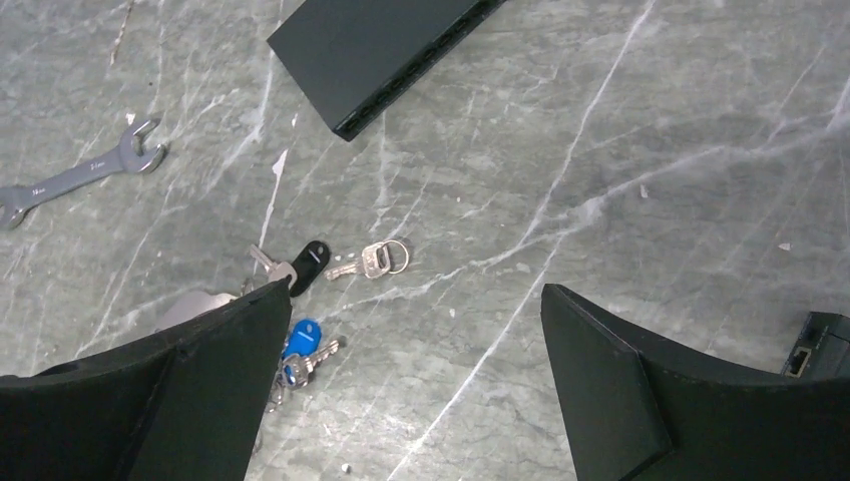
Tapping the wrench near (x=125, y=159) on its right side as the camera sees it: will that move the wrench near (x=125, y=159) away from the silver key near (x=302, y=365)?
Yes.
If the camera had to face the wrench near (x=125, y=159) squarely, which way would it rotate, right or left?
Left.
